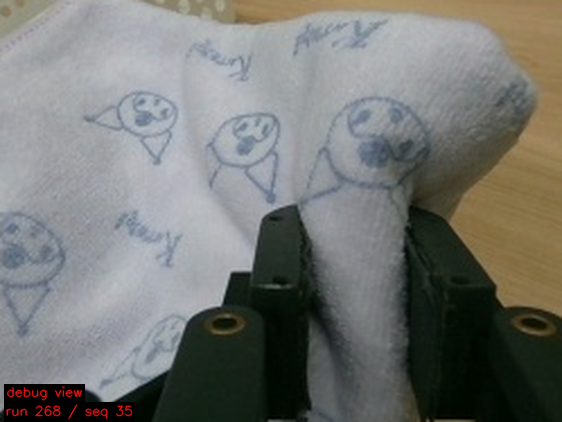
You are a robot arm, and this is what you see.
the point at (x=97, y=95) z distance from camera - 14.8 centimetres
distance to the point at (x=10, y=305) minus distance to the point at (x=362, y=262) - 2.3 centimetres
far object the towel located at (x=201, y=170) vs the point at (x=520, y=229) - the point at (x=520, y=229)
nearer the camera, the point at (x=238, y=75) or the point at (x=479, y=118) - the point at (x=479, y=118)
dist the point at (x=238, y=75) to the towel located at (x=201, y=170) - 3.0 centimetres
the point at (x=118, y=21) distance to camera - 17.0 centimetres
